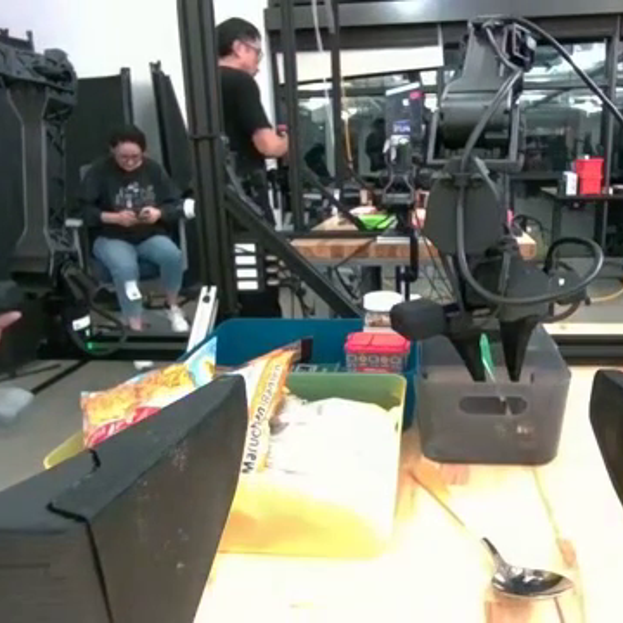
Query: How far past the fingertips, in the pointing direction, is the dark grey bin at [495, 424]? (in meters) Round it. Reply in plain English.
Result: Estimated 0.33m.
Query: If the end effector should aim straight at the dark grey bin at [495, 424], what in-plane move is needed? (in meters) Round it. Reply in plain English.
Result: Adjust 0.09m to the right and 0.21m down.
